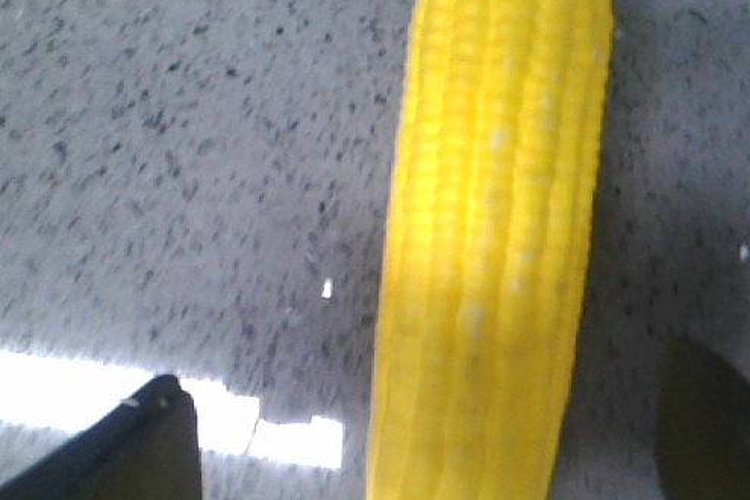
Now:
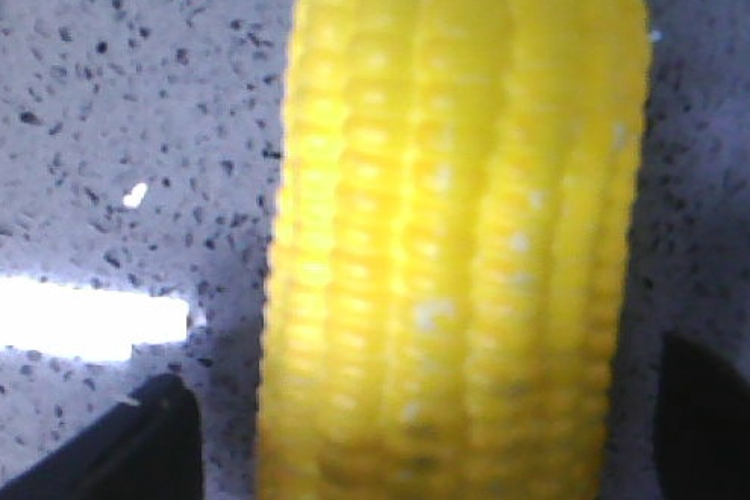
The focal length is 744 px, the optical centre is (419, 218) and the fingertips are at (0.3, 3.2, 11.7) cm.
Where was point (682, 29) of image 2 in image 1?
[635, 30]
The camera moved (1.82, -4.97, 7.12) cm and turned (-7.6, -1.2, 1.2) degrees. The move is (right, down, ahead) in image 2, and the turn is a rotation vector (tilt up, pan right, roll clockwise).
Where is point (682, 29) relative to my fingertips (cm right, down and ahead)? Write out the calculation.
Same point in image 1: (635, 30)
Lens distortion: small
Without the rotation = (635, 30) rotated by (7.6, 1.2, -1.2) degrees = (657, -86)
Parallax in y = -86 - 29 = -115 px
Pixels from centre = -86 - 218 = -304 px
Depth = (focal length × move down - pixels from centre × move ahead) / parallax = (744 × (-4.97) - (-304) × 7.12) / (-115) = (-3697.68 - (-2164.48)) / (-115) = -1533.2 / (-115) = 13.3 cm
Right of the camera = (x - centre x) × depth / focal length = (682 - 419) × 13.3 / 744 = 4.7 cm
Down from the camera = (y - centre y) × depth / focal length = (29 - 218) × 13.3 / 744 = -3.4 cm
From the fingertips = (right, down, depth) - fingertips = (4.7, -3.4, 13.3) - (0.3, 3.2, 11.7) = (4.4, -6.6, 1.6) cm
If I closed now, would that point be between the fingertips? no
